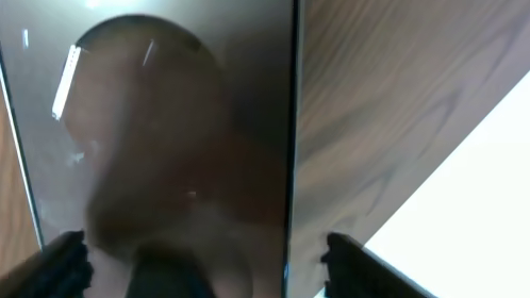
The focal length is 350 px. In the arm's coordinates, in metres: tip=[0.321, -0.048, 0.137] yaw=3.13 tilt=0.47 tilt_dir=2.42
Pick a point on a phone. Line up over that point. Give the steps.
Phone: pixel (145, 25)
Where the gripper would land: (120, 21)
Error right in the picture ≈ 0.013 m
Error up in the picture ≈ -0.004 m
Picture right, in the arm's axes = (cos(yaw), sin(yaw)) = (cos(3.13), sin(3.13)) = (-1.000, 0.012)
Picture up, in the arm's axes = (-sin(yaw), cos(yaw)) = (-0.012, -1.000)
Move = error right · picture right + error up · picture up = 0.013 · (-1.000, 0.012) + (-0.004) · (-0.012, -1.000) = (-0.013, 0.004) m
Target = tip + move = (0.321, -0.048) + (-0.013, 0.004) = (0.308, -0.044) m
Distance to move = √((-0.013)² + 0.004²) = 0.014 m
Lined up to begin with (within 0.02 m)? 0.014 < 0.02, so yes
